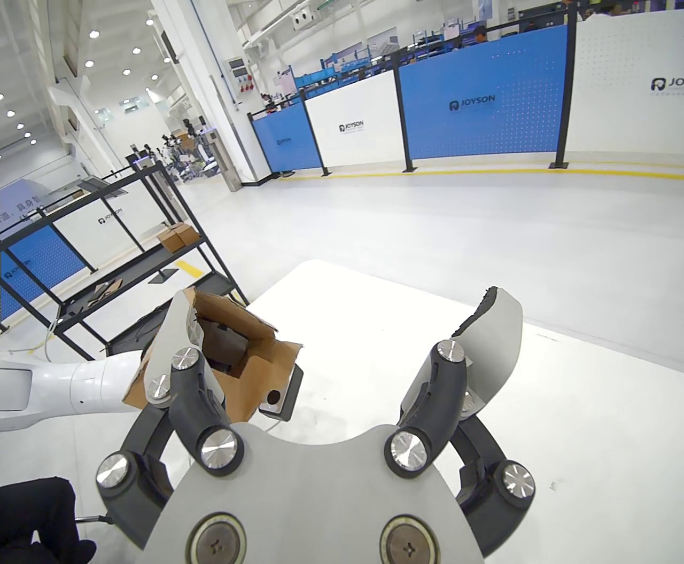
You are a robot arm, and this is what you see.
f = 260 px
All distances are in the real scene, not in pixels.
The spot at pixel column 396, row 69 lies at a distance from the spot at pixel column 39, row 340 of about 15.0 feet.
Of the pair the spot at pixel column 355, row 129 and the spot at pixel column 178, row 403, the one farther out is the spot at pixel column 355, row 129.
Of the spot at pixel column 101, row 265 and the spot at pixel column 396, row 69, the one in front from the camera's view is the spot at pixel column 396, row 69.
Along the camera's viewing axis, the spot at pixel column 39, row 340 is 8.1 feet out.
The distance from the camera to the spot at pixel column 481, row 161 is 8.9 feet.
The vector from the spot at pixel column 481, row 161 to the spot at pixel column 355, row 129 has a length of 5.2 feet.
From the viewpoint of this photo, the spot at pixel column 443, row 63 is 7.5 feet away.
